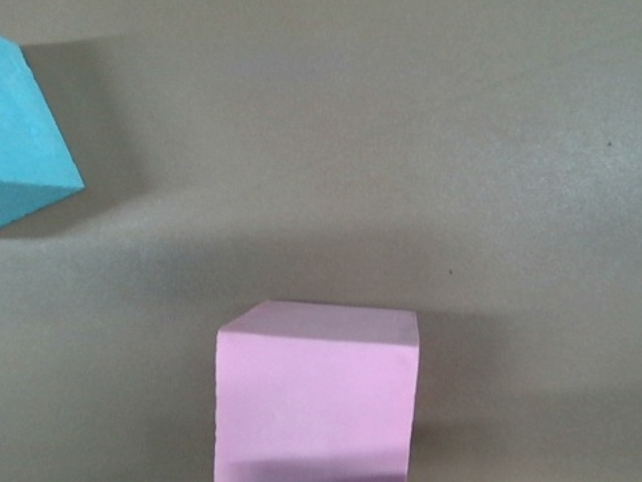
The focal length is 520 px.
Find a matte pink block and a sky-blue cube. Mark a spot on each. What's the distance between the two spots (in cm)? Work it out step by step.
Matte pink block: pixel (315, 379), depth ≈ 15.8 cm
Sky-blue cube: pixel (2, 159), depth ≈ 17.3 cm
Gap in the image plane ≈ 13.0 cm
Depth gap = 17.3 - 15.8 = 1.5 cm
Total distance = √(gap in the image plane² + depth gap²) = √(13.0² + 1.5²) = 13.1 cm
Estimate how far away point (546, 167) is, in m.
0.20
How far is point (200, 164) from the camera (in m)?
0.21
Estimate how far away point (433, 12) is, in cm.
19.0
